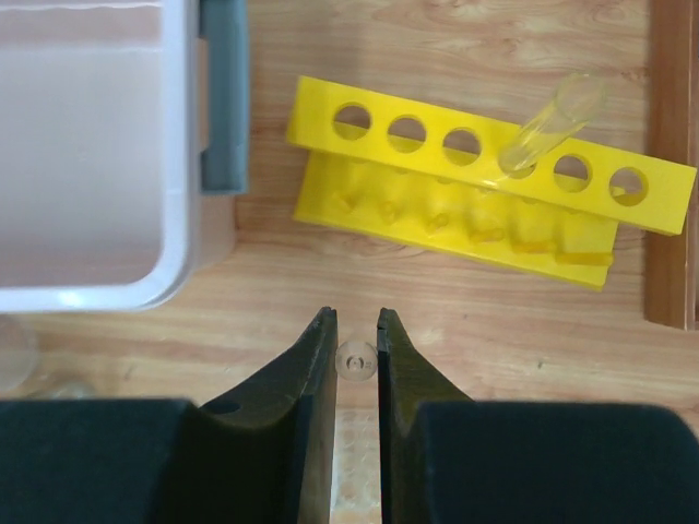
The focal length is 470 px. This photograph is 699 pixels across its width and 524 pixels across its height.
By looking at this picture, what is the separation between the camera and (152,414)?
34 millimetres

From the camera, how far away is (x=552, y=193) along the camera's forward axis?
9.98 inches

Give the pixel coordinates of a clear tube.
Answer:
(357,358)

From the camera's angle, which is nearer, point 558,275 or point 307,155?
point 558,275

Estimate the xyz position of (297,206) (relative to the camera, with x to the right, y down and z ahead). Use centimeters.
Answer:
(-3.7, -4.0, 34.7)

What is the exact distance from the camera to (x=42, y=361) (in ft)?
1.230

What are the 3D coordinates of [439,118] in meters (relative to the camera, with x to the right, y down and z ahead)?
(0.051, -0.080, 0.259)

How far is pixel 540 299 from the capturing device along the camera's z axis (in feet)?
1.123

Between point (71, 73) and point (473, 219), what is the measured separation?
0.324 metres

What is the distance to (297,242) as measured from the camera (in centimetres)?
35.8

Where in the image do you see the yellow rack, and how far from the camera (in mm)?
(455, 224), 334 mm

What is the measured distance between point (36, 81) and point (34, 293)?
234 mm

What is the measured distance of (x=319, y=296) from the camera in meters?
0.357

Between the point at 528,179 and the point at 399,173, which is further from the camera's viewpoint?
the point at 399,173

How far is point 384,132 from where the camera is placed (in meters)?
0.261

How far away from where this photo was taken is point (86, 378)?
14.65 inches

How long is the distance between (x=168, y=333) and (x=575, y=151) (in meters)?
0.309

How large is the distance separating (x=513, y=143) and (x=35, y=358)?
380 mm

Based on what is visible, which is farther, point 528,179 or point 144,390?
point 144,390
